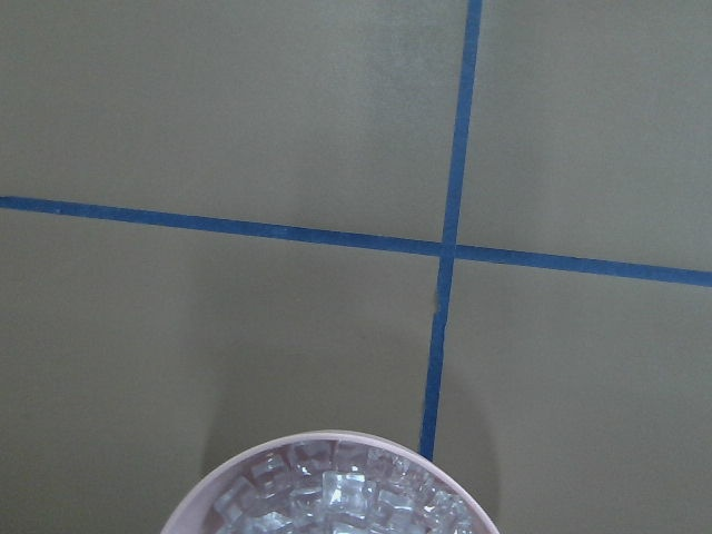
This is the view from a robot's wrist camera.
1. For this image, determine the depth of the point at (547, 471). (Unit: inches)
13.9 in
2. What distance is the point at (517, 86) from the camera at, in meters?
0.369 m
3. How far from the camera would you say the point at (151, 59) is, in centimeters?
38.6 cm
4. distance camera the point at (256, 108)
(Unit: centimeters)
37.9 cm
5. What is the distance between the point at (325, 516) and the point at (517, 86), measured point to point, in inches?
12.3 in
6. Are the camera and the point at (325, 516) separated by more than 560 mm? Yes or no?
no
